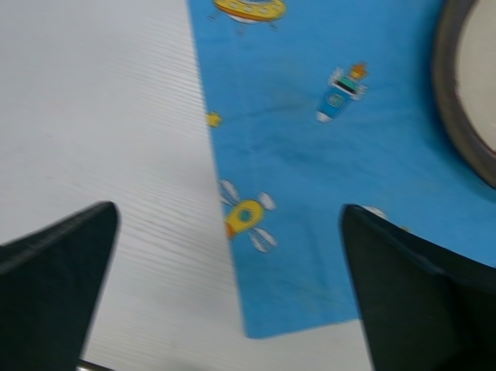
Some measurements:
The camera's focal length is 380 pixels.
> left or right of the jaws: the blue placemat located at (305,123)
right
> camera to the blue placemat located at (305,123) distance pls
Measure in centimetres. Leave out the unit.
29.6
